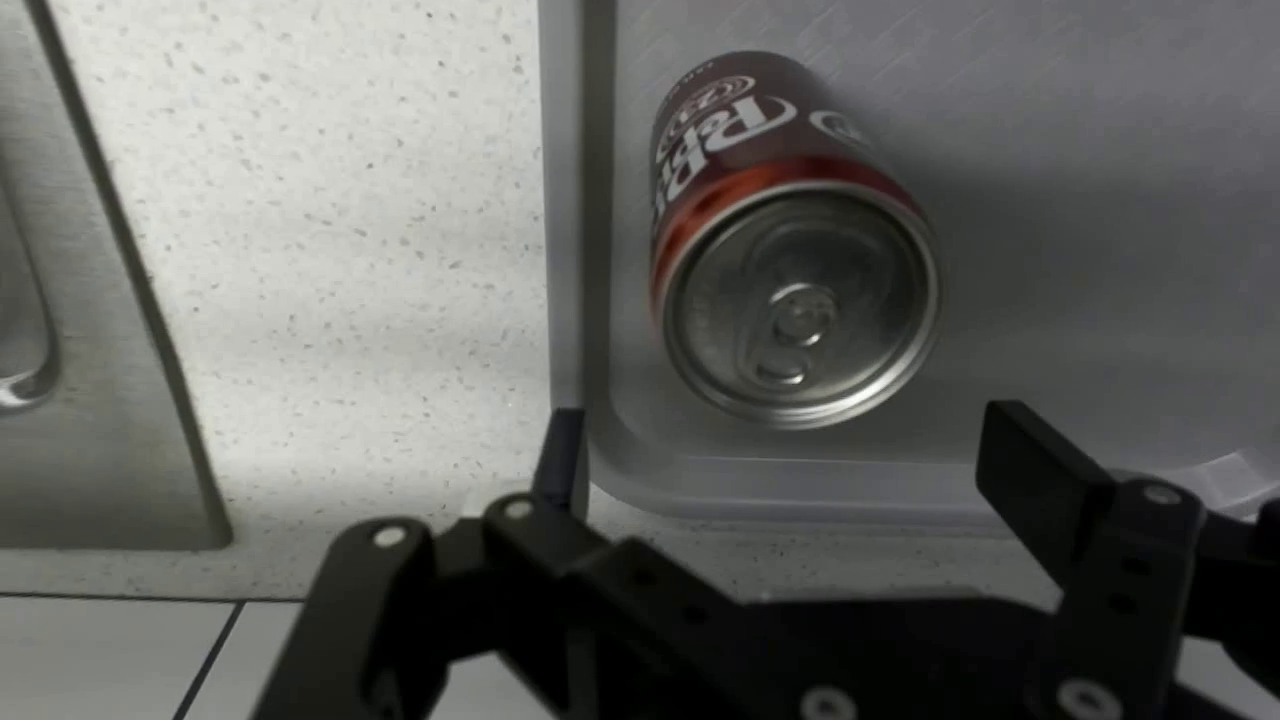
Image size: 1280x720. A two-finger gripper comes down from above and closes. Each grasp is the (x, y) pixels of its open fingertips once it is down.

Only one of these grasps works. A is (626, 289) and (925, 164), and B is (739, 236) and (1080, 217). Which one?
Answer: A

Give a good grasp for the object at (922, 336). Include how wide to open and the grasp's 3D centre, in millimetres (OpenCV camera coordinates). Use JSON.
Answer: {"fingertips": [[615, 305], [950, 180]], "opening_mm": 77, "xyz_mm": [28, -23, 162]}

